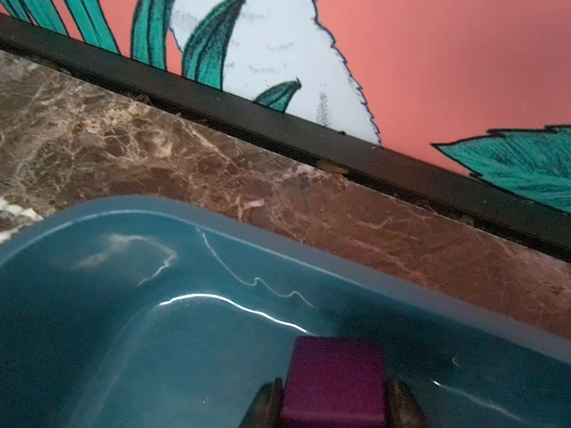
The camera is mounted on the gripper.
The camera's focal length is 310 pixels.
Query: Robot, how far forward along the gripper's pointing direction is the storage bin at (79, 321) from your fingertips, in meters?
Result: Roughly 0.025 meters
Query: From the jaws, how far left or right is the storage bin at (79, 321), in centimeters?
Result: 9.3 centimeters left
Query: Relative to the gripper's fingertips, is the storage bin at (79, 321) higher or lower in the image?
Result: Higher
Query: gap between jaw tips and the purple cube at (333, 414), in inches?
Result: Roughly 0.7 inches
